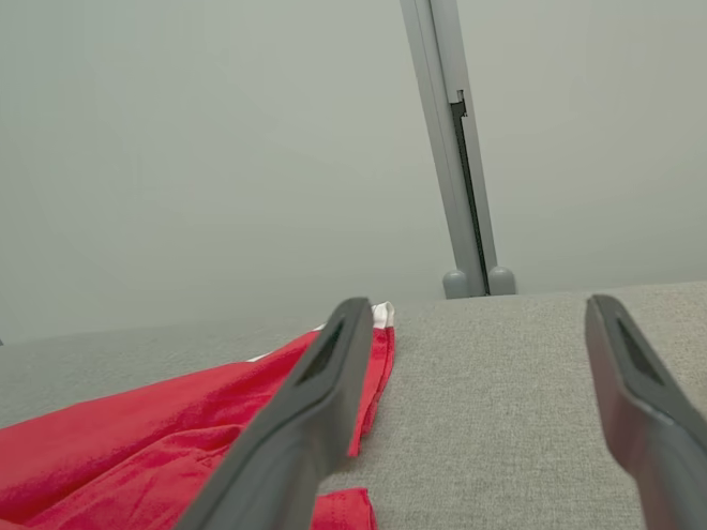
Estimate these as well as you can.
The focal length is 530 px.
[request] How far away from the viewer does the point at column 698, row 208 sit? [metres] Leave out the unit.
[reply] 0.616
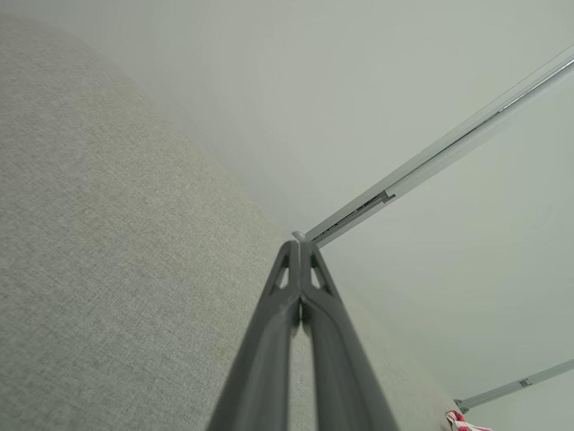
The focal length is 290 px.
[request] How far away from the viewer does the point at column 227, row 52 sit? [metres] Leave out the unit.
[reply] 0.634
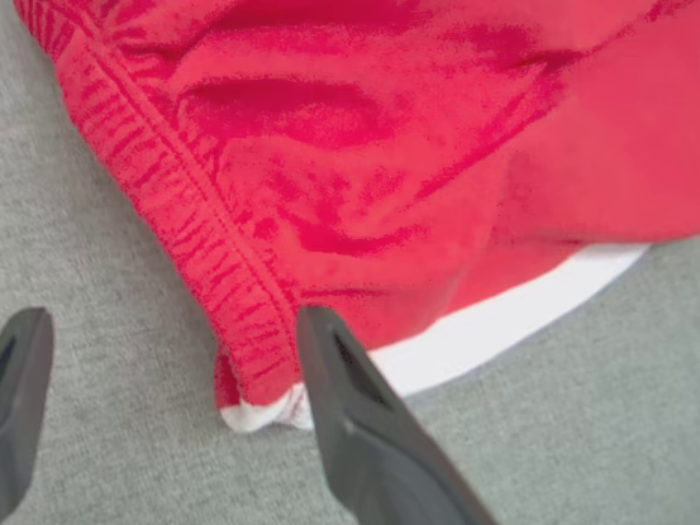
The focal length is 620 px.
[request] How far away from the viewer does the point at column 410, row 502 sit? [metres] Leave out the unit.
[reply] 0.073
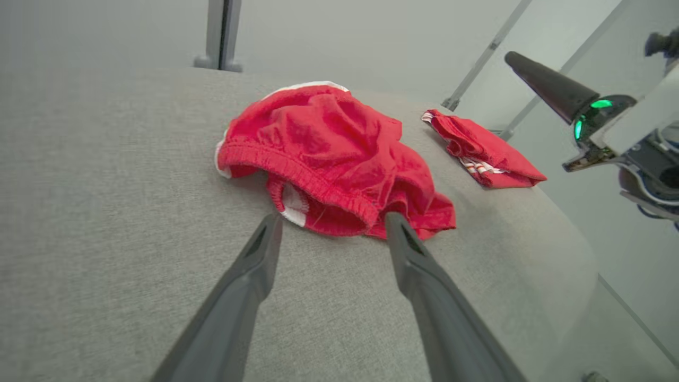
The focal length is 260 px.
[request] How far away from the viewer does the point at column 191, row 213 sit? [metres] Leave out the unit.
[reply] 0.180
